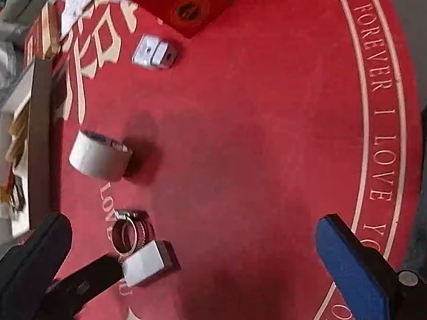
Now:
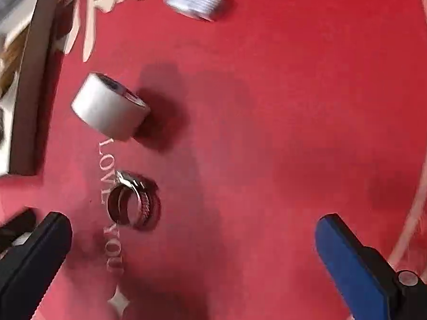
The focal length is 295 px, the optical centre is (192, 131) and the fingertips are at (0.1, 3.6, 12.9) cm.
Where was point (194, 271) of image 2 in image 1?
[189, 280]
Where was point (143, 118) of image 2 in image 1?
[128, 160]
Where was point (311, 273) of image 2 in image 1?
[286, 262]
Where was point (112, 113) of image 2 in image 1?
[103, 161]
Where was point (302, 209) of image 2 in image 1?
[269, 209]
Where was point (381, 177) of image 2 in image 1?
[329, 167]
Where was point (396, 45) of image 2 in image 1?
[320, 47]
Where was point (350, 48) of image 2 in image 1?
[282, 61]
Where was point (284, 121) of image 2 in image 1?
[239, 138]
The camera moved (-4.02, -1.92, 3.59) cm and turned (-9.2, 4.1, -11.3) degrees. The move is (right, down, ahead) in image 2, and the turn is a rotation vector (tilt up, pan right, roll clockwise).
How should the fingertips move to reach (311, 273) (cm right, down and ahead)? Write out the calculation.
Match in image 1: (286, 262)
Lens distortion: too large to triangulate
Depth ≈ 14.8 cm
Right of the camera ≈ 7.0 cm
Down from the camera ≈ 8.3 cm
From the fingertips = (right, down, depth) − fingertips = (7.0, 8.3, 14.8) − (0.1, 3.6, 12.9) = (6.9, 4.7, 1.9) cm
Is that point where the fingertips would close? no
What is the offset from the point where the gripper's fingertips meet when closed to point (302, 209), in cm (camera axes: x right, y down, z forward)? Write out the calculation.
Match in image 1: (269, 209)
Lens distortion: too large to triangulate
Depth ≈ 16.3 cm
Right of the camera ≈ 6.6 cm
Down from the camera ≈ 4.7 cm
From the fingertips = (right, down, depth) − fingertips = (6.6, 4.7, 16.3) − (0.1, 3.6, 12.9) = (6.5, 1.1, 3.4) cm
Is that point where the fingertips would close? no
